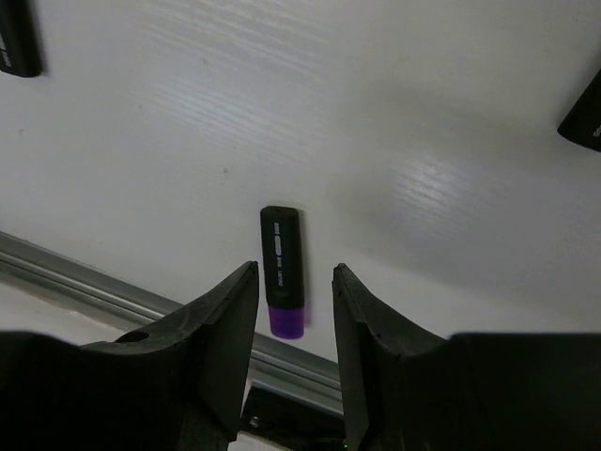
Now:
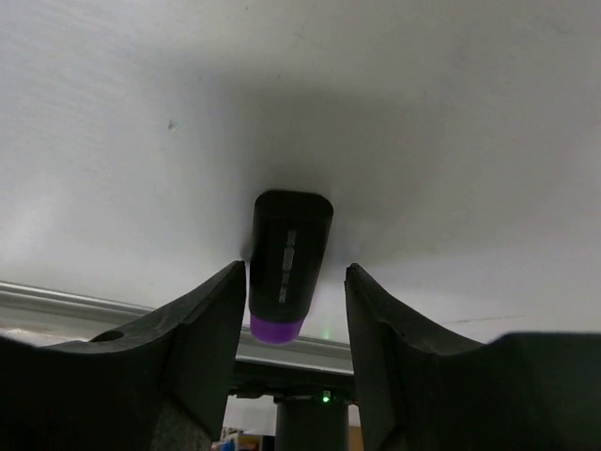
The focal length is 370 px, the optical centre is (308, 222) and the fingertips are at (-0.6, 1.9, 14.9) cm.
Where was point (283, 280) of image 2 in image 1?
[278, 264]
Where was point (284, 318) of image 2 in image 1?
[285, 302]
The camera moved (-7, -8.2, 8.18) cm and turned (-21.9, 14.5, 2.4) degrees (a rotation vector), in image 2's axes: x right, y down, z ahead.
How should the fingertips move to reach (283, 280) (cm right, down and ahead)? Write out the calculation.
Match in image 1: (278, 264)
Lens distortion: small
Without the rotation = (278, 264) rotated by (21.9, -14.5, -2.4) degrees = (175, 121)
Parallax in y = 121 - 280 = -159 px
Pixels from centre = 121 - 222 = -101 px
Depth = (focal length * move down - pixels from centre * move ahead) / parallax = (370 * (-8.2) - (-101) * 8.18) / (-159) = (-3034 - (-826.18)) / (-159) = -2207.82 / (-159) = 13.9 cm
Right of the camera = (x - centre x) * depth / focal length = (283 - 308) * 13.9 / 370 = -0.9 cm
Down from the camera = (y - centre y) * depth / focal length = (280 - 222) * 13.9 / 370 = 2.2 cm
Offset = (right, down, depth) - fingertips = (-0.9, 2.2, 13.9) - (-0.6, 1.9, 14.9) = (-0.3, 0.3, -1.0) cm
If I closed now, would that point be between the fingertips? yes
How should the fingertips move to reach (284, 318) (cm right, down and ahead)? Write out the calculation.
Match in image 1: (285, 302)
Lens distortion: small
Without the rotation = (285, 302) rotated by (21.9, -14.5, -2.4) degrees = (187, 161)
Parallax in y = 161 - 318 = -157 px
Pixels from centre = 161 - 222 = -61 px
Depth = (focal length * move down - pixels from centre * move ahead) / parallax = (370 * (-8.2) - (-61) * 8.18) / (-157) = (-3034 - (-498.98)) / (-157) = -2535.02 / (-157) = 16.1 cm
Right of the camera = (x - centre x) * depth / focal length = (284 - 308) * 16.1 / 370 = -1.0 cm
Down from the camera = (y - centre y) * depth / focal length = (318 - 222) * 16.1 / 370 = 4.2 cm
Offset = (right, down, depth) - fingertips = (-1.0, 4.2, 16.1) - (-0.6, 1.9, 14.9) = (-0.4, 2.3, 1.2) cm
If I closed now, would that point be between the fingertips? no
